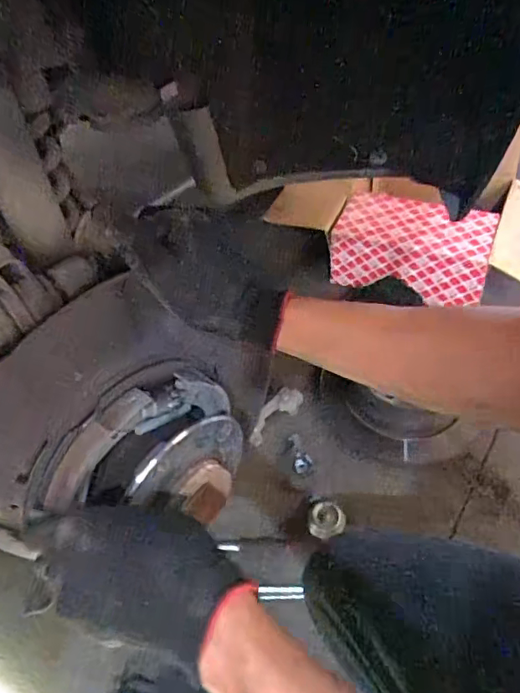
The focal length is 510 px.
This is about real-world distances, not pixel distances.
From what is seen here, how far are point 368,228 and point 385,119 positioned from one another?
0.543 metres

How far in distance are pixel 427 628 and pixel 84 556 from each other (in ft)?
1.061

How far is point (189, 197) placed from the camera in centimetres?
98.7

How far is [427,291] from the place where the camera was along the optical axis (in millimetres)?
1023

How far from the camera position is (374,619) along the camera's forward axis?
49.2cm

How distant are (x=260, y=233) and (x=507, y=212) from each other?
490mm

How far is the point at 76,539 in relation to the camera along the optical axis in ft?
1.031

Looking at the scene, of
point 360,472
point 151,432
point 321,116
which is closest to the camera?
point 151,432

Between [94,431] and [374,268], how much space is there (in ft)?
2.587

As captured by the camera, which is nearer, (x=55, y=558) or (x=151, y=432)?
(x=55, y=558)

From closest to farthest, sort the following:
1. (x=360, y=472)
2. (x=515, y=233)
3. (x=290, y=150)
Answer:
(x=290, y=150), (x=360, y=472), (x=515, y=233)

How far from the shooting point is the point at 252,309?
1149 mm

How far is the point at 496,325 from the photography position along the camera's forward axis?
1.072 ft

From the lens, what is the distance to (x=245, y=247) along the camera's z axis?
1.044 metres

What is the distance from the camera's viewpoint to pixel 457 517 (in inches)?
30.62

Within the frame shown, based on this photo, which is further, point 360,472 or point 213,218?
point 213,218

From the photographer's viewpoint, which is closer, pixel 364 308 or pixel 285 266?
pixel 364 308

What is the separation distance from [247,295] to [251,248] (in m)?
0.118

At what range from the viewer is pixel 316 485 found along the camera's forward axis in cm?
81.8

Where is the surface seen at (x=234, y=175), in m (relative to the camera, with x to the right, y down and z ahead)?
(-0.033, -0.218, 0.632)

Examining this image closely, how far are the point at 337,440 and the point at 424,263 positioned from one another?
15.44 inches

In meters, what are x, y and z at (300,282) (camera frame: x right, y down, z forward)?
(0.088, -0.142, 1.107)

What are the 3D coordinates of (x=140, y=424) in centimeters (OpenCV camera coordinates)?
(-9.1, 5.9, 39.7)
